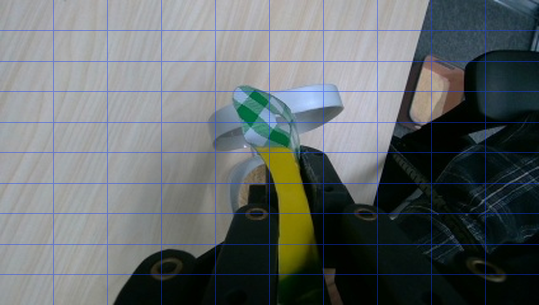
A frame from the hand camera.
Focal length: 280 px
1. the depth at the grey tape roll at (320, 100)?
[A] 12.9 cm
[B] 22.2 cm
A
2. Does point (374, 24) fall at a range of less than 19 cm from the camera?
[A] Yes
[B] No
B
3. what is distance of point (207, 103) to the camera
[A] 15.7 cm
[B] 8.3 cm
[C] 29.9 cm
C
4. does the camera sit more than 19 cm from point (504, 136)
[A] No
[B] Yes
B
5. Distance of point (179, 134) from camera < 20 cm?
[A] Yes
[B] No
B
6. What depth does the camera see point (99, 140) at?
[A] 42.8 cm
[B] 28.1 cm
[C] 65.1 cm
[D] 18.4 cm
B
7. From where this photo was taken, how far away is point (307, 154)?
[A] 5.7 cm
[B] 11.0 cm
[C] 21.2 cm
B
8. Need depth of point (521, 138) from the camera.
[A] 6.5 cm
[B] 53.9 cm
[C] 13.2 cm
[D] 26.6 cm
D
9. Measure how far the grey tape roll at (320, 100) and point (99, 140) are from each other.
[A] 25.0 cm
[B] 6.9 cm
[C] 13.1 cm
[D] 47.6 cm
A
